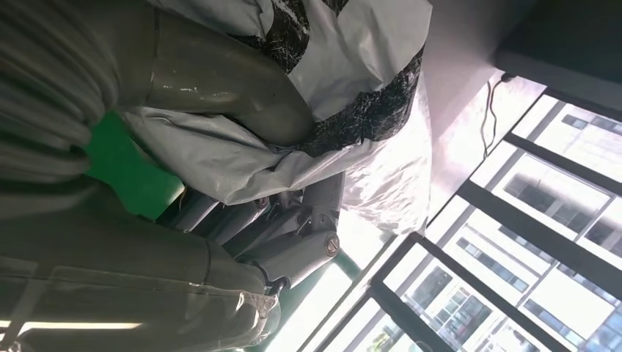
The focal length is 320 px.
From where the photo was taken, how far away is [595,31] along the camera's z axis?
12.82 inches

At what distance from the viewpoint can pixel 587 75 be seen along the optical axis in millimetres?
315
